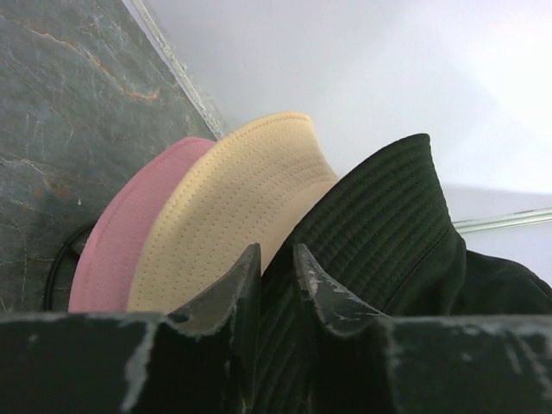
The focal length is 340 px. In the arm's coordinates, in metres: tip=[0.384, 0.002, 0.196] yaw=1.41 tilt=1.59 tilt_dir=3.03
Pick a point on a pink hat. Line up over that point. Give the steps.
Pink hat: at (102, 280)
Where the gripper would land: (275, 249)
Error right in the image ≈ 0.008 m (measured in the arm's xy plane; from this camera angle, the point appears left of the landing spot)
Error up in the image ≈ 0.009 m (measured in the arm's xy plane; from this camera angle, the point appears below the landing spot)
Image right, in the arm's axes = (cos(yaw), sin(yaw)) = (cos(1.41), sin(1.41)) = (0.160, 0.987)
Image up, in the arm's axes = (-sin(yaw), cos(yaw)) = (-0.987, 0.160)
Move = error right × image right + error up × image up = 0.008 × (0.160, 0.987) + 0.009 × (-0.987, 0.160) = (-0.008, 0.009) m
Goal = tip + move = (0.384, 0.002) + (-0.008, 0.009) = (0.376, 0.011) m
Length of the move = √((-0.008)² + 0.009²) = 0.012 m
Lined up to begin with (within 0.02 m)? 0.012 < 0.02, so yes
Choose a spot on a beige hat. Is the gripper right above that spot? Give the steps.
Beige hat: at (246, 193)
Where the gripper would land: (275, 249)
Error right in the image ≈ 0.012 m (measured in the arm's xy plane; from this camera angle, the point appears left of the landing spot)
Error up in the image ≈ 0.055 m
Image right, in the arm's axes = (cos(yaw), sin(yaw)) = (cos(1.41), sin(1.41)) = (0.160, 0.987)
Image up, in the arm's axes = (-sin(yaw), cos(yaw)) = (-0.987, 0.160)
Move = error right × image right + error up × image up = 0.012 × (0.160, 0.987) + 0.055 × (-0.987, 0.160) = (-0.052, 0.021) m
Goal = tip + move = (0.384, 0.002) + (-0.052, 0.021) = (0.332, 0.023) m
Length of the move = √((-0.052)² + 0.021²) = 0.056 m
Lined up (within 0.02 m)? 0.056 ≥ 0.02, so no
